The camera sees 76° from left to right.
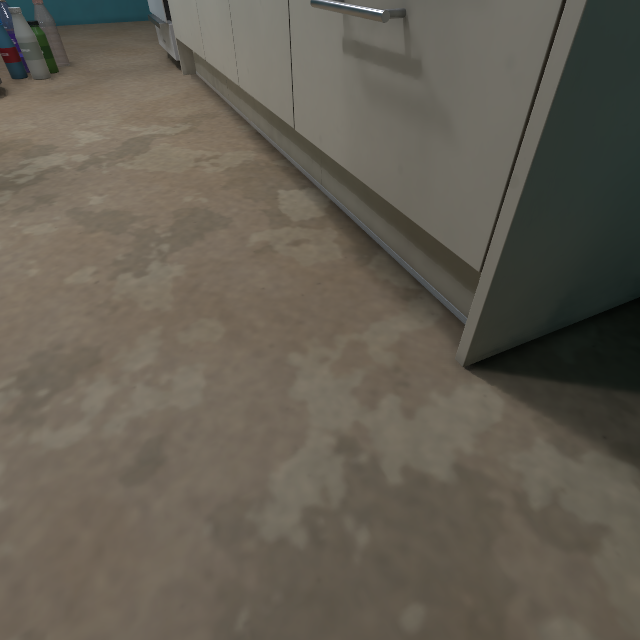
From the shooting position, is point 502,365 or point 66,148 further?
point 66,148

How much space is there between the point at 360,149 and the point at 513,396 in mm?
445

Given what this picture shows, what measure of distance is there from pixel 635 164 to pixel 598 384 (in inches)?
11.17

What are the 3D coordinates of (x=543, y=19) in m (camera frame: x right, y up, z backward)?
(0.187, 0.251, -0.343)

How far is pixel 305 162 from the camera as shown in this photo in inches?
42.23

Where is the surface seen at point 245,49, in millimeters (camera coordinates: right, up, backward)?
(-191, 694, -1053)

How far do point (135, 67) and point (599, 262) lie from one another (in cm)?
241.4

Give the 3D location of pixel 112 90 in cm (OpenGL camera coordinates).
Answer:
(-90.3, 99.9, -178.7)

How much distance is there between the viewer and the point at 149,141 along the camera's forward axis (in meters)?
1.30

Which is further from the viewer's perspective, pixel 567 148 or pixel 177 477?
pixel 177 477

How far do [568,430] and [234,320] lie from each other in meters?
0.49

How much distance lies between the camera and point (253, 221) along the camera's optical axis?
2.989 feet

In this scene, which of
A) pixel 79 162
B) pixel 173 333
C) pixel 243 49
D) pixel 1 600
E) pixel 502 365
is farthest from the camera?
pixel 79 162

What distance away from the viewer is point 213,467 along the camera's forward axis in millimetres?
477

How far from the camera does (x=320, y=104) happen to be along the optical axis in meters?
0.76

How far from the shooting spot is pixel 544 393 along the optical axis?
553 mm

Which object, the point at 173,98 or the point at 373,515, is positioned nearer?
the point at 373,515

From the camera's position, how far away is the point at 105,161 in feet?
3.87

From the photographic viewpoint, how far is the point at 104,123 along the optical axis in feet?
4.73

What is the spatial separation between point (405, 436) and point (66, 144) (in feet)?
4.52

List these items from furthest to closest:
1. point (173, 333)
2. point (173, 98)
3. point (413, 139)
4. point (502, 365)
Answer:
point (173, 98) > point (173, 333) > point (502, 365) > point (413, 139)

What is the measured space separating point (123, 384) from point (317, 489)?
30.9 cm

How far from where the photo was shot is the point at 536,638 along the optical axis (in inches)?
14.04
